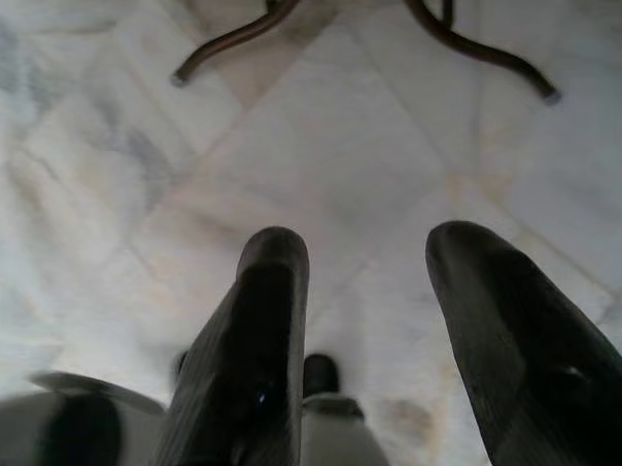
Question: From the camera, how far is pixel (470, 44)?
Answer: 70.7 centimeters

Question: Compute the norm of the vector from pixel (124, 192) to pixel (470, 44).
Answer: 63.8 centimeters

Question: How distant is pixel (58, 242) from pixel (10, 150)?
Answer: 19.6 centimeters

Question: Please tell me the depth of pixel (84, 265) as seen from the camera.
Answer: 68.5 centimeters

Question: Could you tell me how far apart pixel (99, 11) and pixel (84, 265) really are?
Answer: 49.5 centimeters

Question: Tell me the distance from the viewpoint to pixel (124, 192).
Answer: 70.0 centimeters

